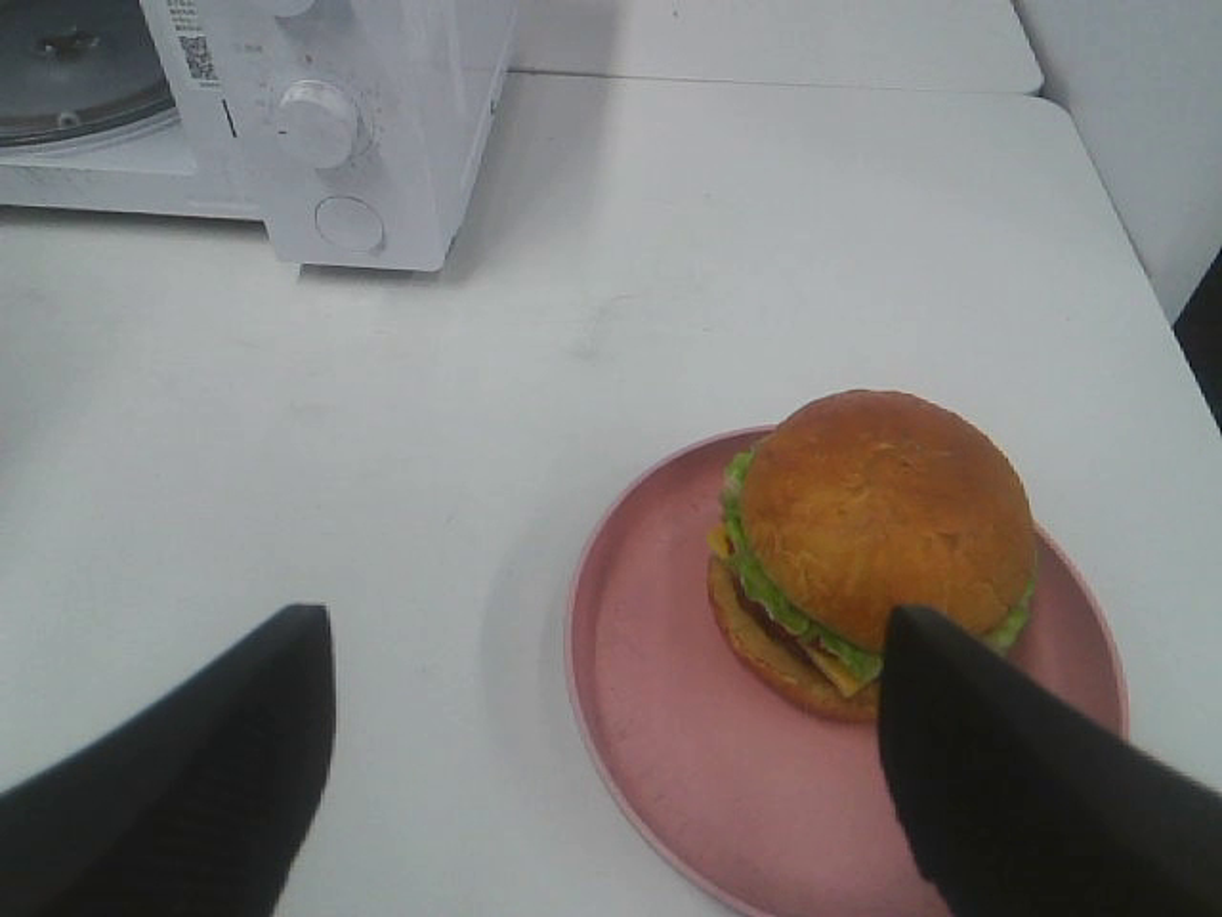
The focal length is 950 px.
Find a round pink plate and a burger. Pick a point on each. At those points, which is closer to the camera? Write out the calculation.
Round pink plate: at (659, 709), depth ≈ 36.3 cm
Burger: at (877, 545), depth ≈ 28.7 cm
Depths: 28.7 < 36.3
Closer: burger
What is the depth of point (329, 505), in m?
0.436
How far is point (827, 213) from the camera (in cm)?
59.2
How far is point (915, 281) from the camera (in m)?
0.548
